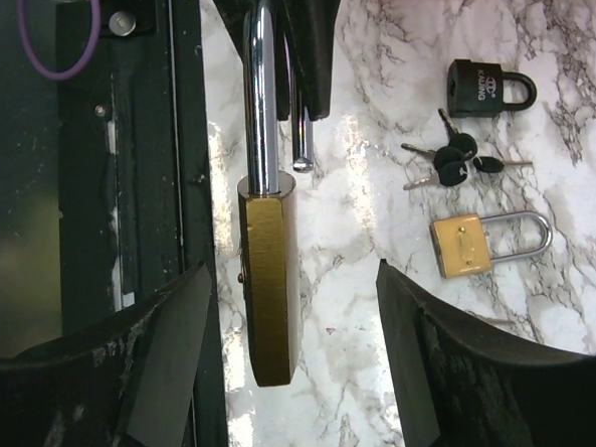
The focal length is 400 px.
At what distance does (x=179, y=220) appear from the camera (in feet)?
1.367

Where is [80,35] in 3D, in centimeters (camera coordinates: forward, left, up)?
(44.5, 24.4, 21.0)

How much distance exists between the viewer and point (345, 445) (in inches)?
14.60

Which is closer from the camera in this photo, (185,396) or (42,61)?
(185,396)

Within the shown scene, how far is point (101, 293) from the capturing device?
1.325ft

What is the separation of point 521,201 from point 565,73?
5.89 inches

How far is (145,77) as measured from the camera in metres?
0.437

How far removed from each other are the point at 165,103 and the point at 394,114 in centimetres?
24.7

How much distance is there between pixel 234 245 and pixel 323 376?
156mm

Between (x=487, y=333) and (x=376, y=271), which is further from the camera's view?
(x=376, y=271)

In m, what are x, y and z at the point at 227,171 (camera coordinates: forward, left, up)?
(0.416, 0.074, 0.054)

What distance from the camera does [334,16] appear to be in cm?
12.0

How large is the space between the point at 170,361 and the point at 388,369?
0.314 m

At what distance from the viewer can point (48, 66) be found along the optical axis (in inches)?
17.47

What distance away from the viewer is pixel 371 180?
1.330ft

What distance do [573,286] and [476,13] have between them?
0.305m

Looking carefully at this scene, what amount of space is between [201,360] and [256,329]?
1.075 ft

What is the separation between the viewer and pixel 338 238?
0.399 m

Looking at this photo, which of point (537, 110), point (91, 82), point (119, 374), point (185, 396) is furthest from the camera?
point (91, 82)

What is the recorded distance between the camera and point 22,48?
449mm

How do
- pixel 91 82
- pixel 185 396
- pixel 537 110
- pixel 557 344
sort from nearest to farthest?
pixel 185 396, pixel 557 344, pixel 537 110, pixel 91 82

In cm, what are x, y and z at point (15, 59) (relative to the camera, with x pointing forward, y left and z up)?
(44.8, 31.8, 18.4)

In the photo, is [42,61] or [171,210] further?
[42,61]
